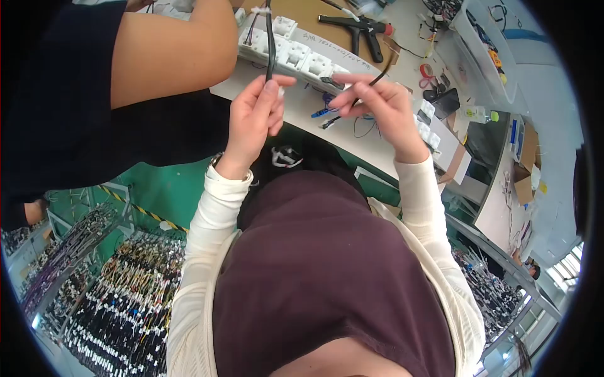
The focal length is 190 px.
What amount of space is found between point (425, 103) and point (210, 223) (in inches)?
20.02

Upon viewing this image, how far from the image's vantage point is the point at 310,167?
0.57m

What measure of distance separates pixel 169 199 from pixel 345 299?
1.68 metres

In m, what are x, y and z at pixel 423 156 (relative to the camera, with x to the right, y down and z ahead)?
(0.179, -0.051, 0.220)

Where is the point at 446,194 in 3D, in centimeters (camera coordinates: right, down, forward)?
(181.7, 1.8, 178.2)

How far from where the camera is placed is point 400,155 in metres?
0.25

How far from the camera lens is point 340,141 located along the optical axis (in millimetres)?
477

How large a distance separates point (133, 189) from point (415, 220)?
2085 millimetres

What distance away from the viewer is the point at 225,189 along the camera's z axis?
0.26m

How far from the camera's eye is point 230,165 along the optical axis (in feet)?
0.79

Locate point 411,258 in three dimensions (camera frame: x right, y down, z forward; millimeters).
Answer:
(142, 79, 193)

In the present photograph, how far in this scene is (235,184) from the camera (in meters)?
0.27

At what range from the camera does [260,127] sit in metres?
0.21

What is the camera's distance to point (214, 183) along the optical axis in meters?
0.26

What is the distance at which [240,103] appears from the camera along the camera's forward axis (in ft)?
0.70
